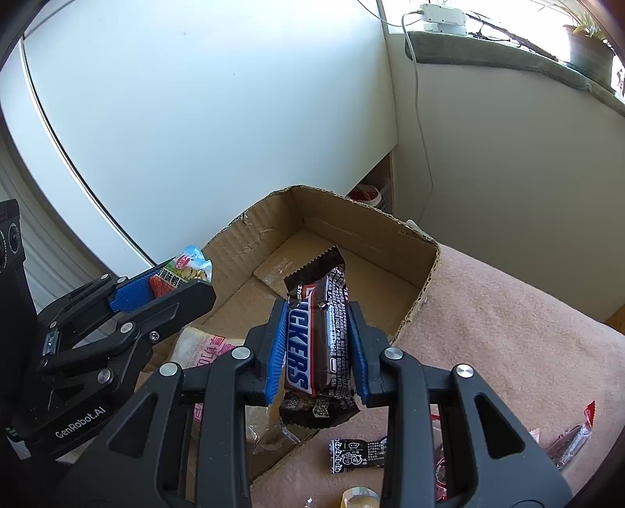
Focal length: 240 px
How far off is the surface at (298, 163) from whoever took this picture, in mm? A rough figure will do.
About 369 mm.
How far off is the surface at (198, 261) from whoever took this picture, in mm? A rough figure will do.
About 120 mm.
How far off is the pinkish-tan cloth at pixel (508, 344) from whoever took this picture, in mm? A rough figure will do.
About 137 mm.
